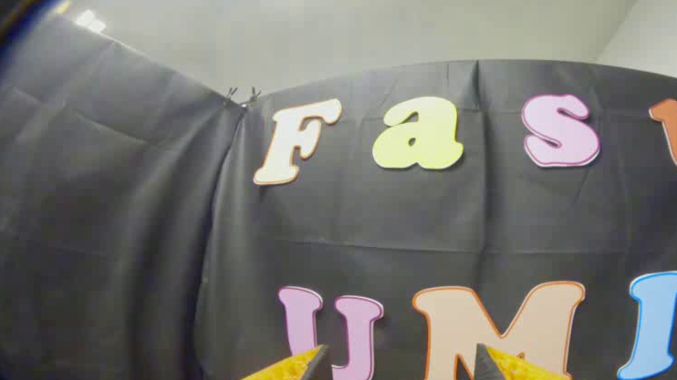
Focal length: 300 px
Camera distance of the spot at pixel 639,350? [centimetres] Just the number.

27.4

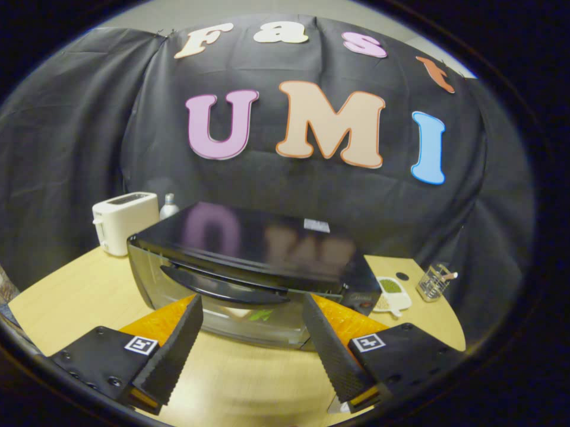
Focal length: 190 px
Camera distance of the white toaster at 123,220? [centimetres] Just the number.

37.3

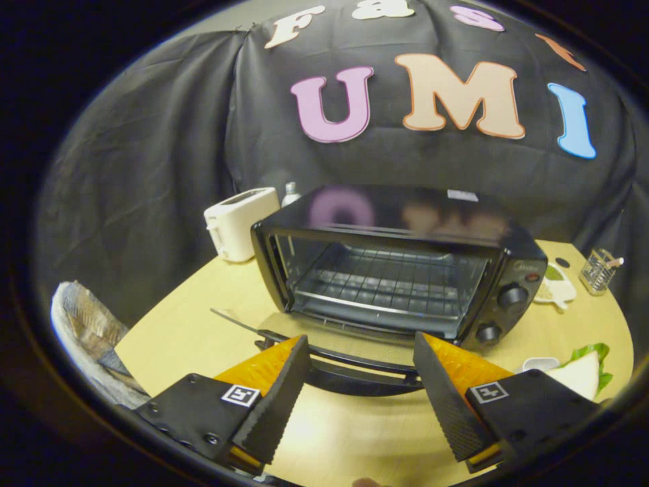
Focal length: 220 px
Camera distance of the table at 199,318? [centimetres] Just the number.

36.3

